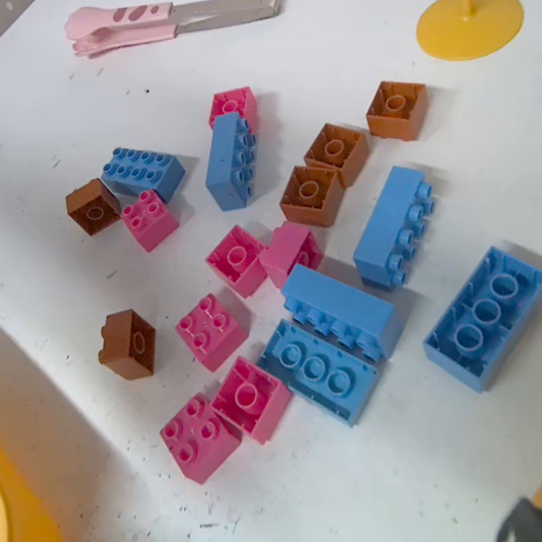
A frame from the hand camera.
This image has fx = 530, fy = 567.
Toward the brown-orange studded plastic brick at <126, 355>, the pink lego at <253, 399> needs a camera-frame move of 0.077 metres to the left, 0.018 metres up and 0.024 metres forward.
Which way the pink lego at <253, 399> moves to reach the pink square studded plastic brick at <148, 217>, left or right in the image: left.
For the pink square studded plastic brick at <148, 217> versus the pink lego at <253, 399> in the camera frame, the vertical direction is up.
